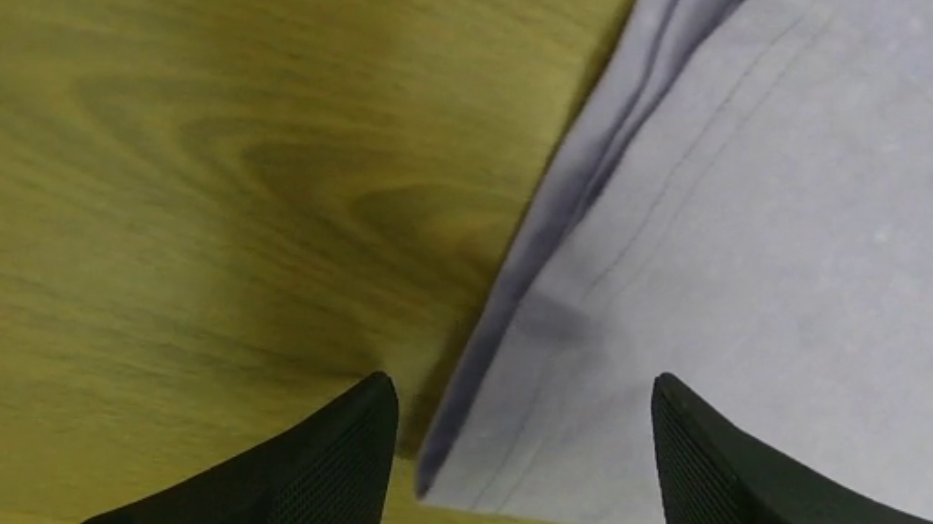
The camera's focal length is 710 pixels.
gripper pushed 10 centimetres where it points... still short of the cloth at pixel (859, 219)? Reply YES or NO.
NO

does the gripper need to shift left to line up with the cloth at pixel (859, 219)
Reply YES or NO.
NO

